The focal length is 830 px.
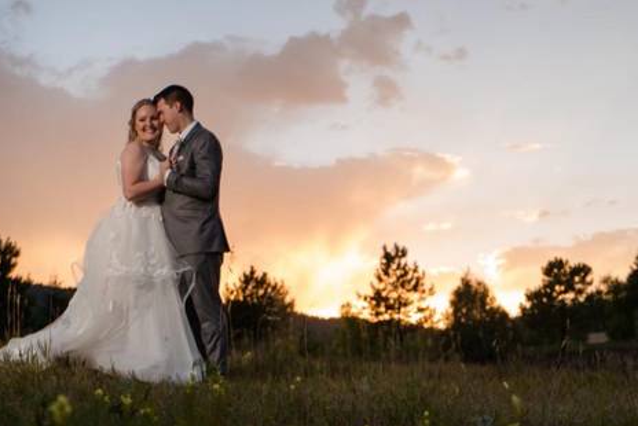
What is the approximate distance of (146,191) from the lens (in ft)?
29.9

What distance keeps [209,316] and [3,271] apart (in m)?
9.01

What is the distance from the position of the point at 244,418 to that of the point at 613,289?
231 ft

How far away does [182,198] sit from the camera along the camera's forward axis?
921 cm

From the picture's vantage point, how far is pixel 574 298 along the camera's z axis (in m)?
72.1

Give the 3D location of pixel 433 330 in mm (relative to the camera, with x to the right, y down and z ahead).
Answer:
(2688, 2758, 19384)

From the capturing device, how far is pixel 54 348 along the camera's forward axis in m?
8.88

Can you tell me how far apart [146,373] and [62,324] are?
49.6 inches

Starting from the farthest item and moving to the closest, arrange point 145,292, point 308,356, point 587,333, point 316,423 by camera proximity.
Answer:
point 587,333
point 308,356
point 145,292
point 316,423

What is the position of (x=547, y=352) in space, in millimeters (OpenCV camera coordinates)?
(6082, 3715, 21958)

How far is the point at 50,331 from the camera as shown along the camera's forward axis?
29.6 ft

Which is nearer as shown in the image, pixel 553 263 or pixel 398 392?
pixel 398 392

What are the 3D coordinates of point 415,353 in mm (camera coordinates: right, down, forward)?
(1914, 2787, 16347)

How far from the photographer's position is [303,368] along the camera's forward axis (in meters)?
10.6

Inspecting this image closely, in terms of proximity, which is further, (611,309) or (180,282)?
(611,309)

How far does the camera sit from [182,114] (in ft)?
30.5

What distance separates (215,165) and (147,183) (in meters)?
0.78

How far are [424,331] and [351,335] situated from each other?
3.77 meters

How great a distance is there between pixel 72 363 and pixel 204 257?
1.76 meters

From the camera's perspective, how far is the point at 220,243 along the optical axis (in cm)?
922

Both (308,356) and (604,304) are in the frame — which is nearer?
(308,356)

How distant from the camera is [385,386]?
7.90 m

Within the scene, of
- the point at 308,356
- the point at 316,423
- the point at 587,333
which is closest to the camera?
the point at 316,423
